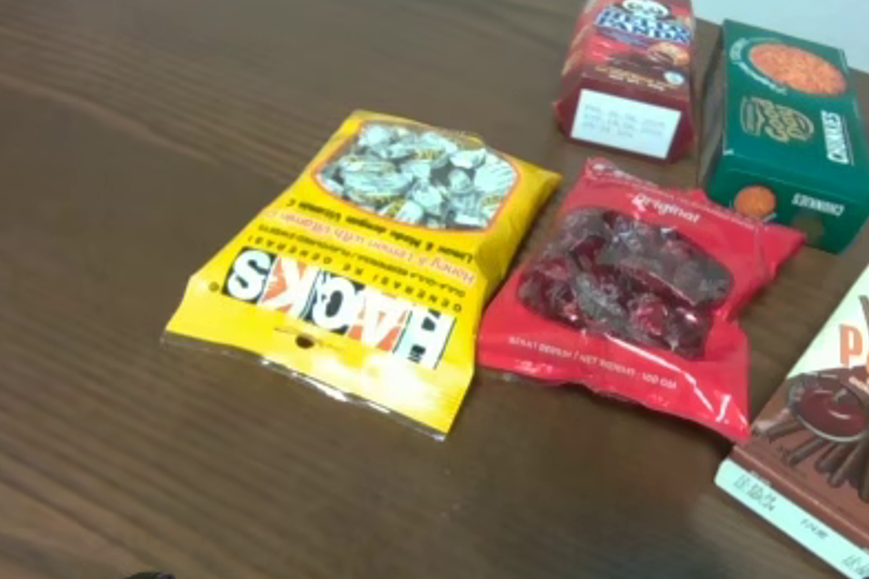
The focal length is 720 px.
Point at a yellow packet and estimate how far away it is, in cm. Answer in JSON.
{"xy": [342, 291], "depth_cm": 27.1}
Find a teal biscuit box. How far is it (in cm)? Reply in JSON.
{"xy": [785, 158], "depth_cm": 34.7}
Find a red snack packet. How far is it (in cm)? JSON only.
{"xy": [608, 318], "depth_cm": 27.4}
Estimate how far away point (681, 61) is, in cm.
39.9
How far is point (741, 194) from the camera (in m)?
0.355
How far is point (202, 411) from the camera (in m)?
0.252
